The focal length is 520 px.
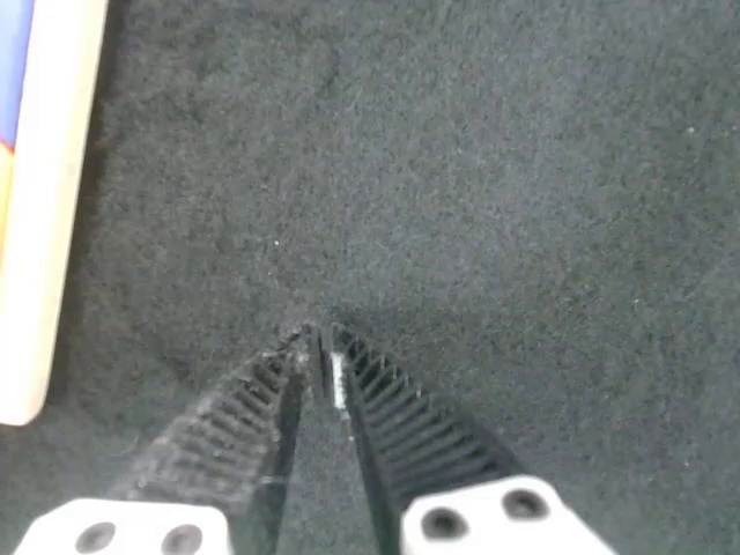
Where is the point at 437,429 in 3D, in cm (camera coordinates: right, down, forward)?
(1.3, 2.8, 9.1)

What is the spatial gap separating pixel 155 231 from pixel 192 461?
5.7cm

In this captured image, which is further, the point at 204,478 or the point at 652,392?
the point at 652,392

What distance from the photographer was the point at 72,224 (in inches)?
4.65

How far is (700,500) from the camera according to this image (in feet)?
0.456

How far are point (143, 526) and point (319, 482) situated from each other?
6.9 centimetres

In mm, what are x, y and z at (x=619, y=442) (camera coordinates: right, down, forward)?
(65, 44, 135)

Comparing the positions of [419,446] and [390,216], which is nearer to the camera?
[419,446]

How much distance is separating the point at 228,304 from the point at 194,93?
0.048 m

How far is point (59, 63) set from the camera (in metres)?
0.107

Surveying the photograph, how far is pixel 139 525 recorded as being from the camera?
7.1cm

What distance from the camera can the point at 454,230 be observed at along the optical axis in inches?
4.82

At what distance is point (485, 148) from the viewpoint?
11.9cm

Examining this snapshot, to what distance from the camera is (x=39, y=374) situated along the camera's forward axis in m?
0.118

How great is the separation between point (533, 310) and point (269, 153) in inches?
2.84

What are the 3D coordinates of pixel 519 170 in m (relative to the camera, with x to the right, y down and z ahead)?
(0.036, -0.023, 0.120)

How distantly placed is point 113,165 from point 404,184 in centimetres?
6.4

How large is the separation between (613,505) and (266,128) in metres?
0.129

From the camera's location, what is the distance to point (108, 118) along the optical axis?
0.114 meters

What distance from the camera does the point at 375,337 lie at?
0.126 metres

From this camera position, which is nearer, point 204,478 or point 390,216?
point 204,478
